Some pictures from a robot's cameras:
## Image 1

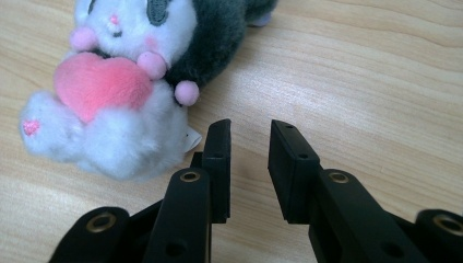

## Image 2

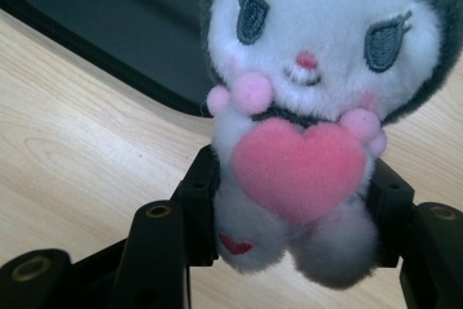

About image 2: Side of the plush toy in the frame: right.
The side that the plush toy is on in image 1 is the left.
